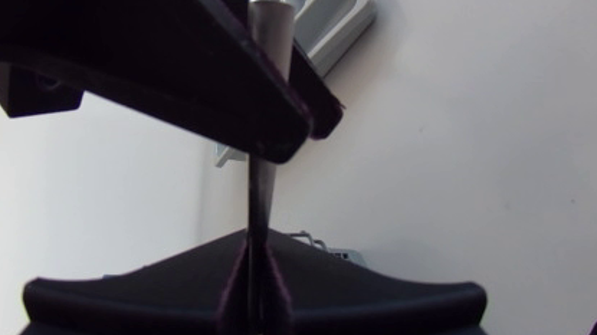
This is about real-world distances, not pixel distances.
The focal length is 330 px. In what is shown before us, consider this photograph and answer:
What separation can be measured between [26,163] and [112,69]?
0.771m

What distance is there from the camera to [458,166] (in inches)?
8.30

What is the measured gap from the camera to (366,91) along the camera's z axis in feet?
1.030

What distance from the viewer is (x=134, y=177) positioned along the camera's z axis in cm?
70.9

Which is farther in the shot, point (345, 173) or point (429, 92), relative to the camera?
point (345, 173)

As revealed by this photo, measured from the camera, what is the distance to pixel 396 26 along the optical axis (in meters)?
0.286

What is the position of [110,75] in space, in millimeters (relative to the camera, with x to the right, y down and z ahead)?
(-38, -19, 57)

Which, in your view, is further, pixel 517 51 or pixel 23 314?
pixel 23 314

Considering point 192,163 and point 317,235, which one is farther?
point 192,163

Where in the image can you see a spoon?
[256, 207]

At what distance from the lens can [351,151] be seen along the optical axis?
317 millimetres

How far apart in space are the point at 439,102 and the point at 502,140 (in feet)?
0.214

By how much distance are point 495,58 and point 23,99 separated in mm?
273

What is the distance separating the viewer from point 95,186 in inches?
25.49

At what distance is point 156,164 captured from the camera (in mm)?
754

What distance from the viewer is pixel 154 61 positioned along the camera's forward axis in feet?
0.190

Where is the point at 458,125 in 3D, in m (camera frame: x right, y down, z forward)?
(0.117, -0.028, 0.216)

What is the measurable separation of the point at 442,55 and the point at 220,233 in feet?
1.617
